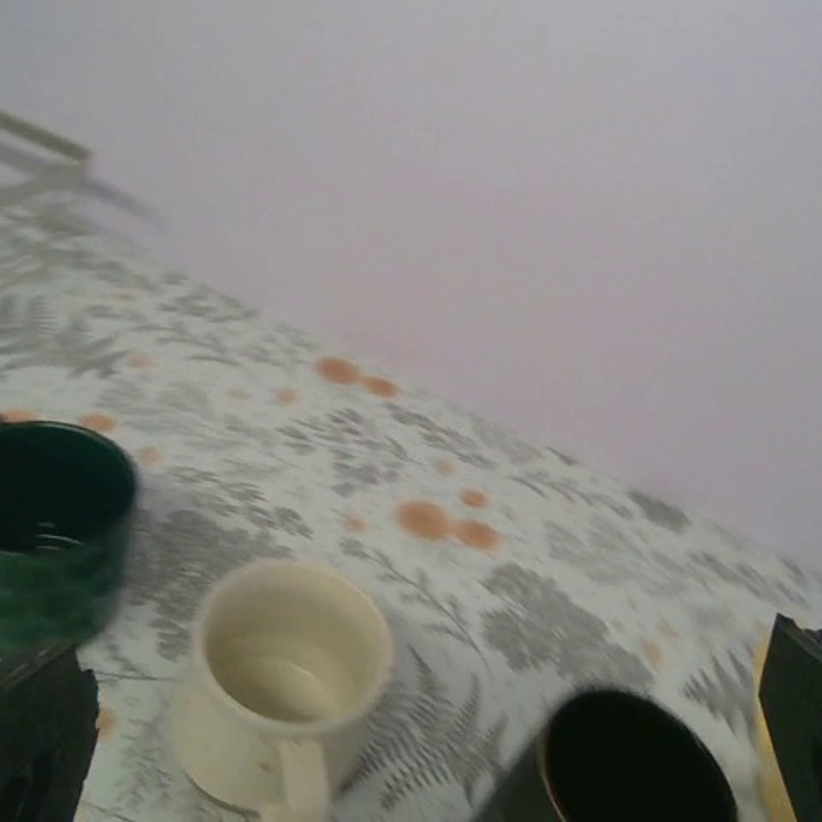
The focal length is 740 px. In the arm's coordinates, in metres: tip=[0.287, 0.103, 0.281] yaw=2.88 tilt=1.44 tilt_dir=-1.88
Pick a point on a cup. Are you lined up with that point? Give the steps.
Cup: at (290, 660)
Where the gripper would land if lowered straight down: below the image
Offset right in the image: about 0.001 m
Offset up in the image: about 0.196 m
Image right, in the arm's axes = (cos(yaw), sin(yaw)) = (cos(2.88), sin(2.88)) = (-0.966, 0.259)
Image up, in the arm's axes = (-sin(yaw), cos(yaw)) = (-0.259, -0.966)
Move = offset right * image right + offset up * image up = 0.001 * (-0.966, 0.259) + 0.196 * (-0.259, -0.966) = (-0.052, -0.189) m
Goal = tip + move = (0.287, 0.103) + (-0.052, -0.189) = (0.235, -0.086) m
Distance to move = sqrt((-0.052)^2 + (-0.189)^2) = 0.196 m
Lined up (within 0.02 m)? 0.196 >= 0.02, so no
